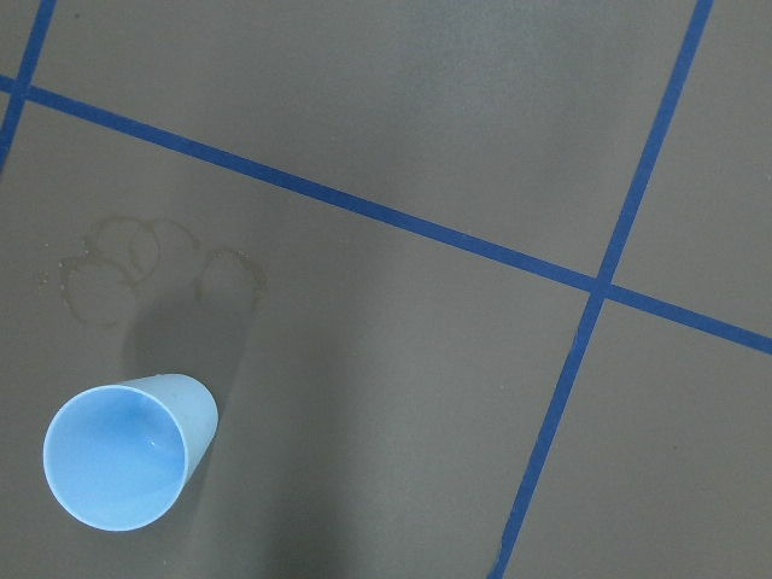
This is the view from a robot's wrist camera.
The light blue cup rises 82 millimetres from the tabletop.
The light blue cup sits 345 millimetres from the camera.
